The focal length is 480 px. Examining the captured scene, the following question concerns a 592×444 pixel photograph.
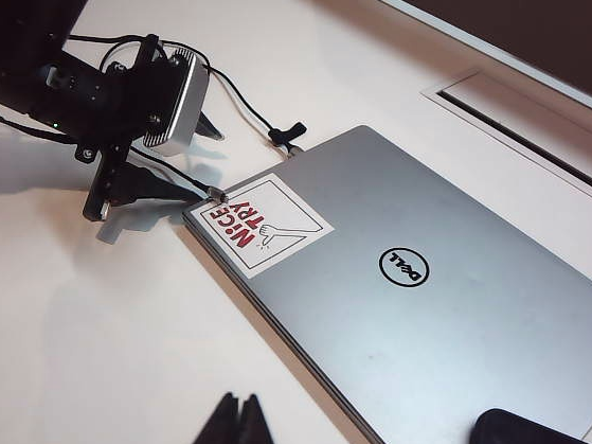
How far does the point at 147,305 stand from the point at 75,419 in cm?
9.3

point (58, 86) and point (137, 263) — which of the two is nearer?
point (58, 86)

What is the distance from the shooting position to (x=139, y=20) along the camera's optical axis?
706 millimetres

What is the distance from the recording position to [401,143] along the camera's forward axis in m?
0.541

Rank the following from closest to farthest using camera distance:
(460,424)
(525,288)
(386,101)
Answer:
1. (460,424)
2. (525,288)
3. (386,101)

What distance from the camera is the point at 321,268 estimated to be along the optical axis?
388 millimetres

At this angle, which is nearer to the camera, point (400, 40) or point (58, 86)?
point (58, 86)

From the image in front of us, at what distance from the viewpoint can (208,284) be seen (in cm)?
39.2

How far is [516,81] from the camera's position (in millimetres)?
649

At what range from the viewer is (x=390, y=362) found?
33.5 cm

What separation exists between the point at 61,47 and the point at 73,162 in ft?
0.553

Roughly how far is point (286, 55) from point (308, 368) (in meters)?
0.462

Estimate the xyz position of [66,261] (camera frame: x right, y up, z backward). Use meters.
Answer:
(-0.191, -0.033, -0.399)

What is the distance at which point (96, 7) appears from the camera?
0.726m

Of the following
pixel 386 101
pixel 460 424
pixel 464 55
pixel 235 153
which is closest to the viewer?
pixel 460 424

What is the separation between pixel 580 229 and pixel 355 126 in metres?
0.252

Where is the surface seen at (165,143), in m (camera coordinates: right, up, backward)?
(-0.087, 0.052, -0.320)

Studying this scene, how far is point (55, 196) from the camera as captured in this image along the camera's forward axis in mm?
449

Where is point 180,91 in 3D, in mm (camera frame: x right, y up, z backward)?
(-78, 88, -324)

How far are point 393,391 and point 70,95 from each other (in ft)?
1.012

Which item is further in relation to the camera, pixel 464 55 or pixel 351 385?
pixel 464 55

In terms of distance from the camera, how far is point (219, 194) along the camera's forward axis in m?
0.422

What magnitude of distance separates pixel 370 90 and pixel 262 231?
11.58 inches
